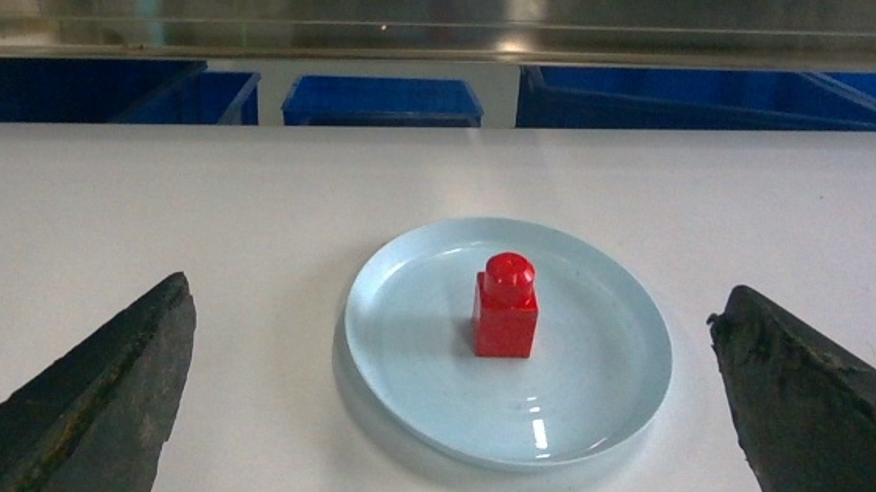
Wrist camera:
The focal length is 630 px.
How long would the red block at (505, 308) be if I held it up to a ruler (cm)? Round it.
6 centimeters
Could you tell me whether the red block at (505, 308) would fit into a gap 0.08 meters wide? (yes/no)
yes
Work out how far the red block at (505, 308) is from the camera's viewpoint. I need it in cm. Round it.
33 centimeters
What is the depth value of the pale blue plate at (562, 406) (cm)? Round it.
32 centimeters
